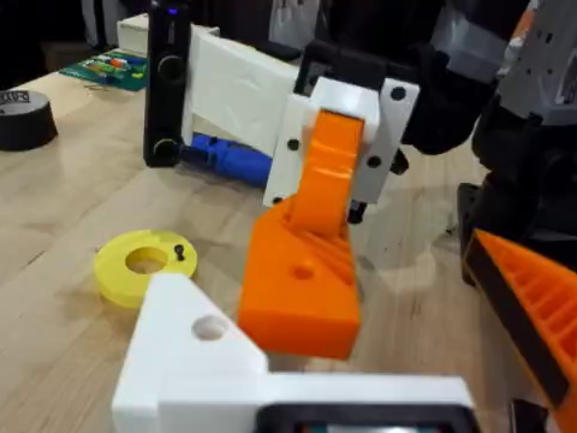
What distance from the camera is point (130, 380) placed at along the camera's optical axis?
0.105 m

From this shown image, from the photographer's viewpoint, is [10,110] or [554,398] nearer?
[554,398]

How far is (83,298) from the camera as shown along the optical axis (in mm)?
358

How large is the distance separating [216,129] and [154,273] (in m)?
0.327

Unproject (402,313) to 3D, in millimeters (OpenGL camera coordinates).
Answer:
(101, -87, -397)

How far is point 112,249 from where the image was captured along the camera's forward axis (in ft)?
1.281

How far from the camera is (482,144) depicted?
0.424 m

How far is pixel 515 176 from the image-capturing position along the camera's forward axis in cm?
39.8

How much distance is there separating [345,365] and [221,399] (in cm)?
26.3

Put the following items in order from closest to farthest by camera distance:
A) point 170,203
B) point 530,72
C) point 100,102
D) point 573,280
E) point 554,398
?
point 554,398 < point 573,280 < point 530,72 < point 170,203 < point 100,102

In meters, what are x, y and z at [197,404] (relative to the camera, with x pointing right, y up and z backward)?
(-0.021, -0.042, -0.097)

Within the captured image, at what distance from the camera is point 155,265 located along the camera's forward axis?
1.315ft

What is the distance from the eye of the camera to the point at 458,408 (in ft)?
0.345

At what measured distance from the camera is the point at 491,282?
190mm

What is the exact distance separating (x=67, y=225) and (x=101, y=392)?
20.2cm

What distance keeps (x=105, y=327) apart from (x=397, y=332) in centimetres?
24.0

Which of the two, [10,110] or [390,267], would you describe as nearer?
[390,267]

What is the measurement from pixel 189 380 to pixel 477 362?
32.6 cm

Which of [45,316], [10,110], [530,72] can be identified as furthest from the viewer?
[10,110]

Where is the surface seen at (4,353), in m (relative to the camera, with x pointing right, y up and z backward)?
(-0.207, -0.099, -0.307)

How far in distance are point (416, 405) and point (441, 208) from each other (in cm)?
48.0

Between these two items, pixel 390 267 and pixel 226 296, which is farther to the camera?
pixel 390 267

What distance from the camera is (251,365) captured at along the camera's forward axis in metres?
0.110
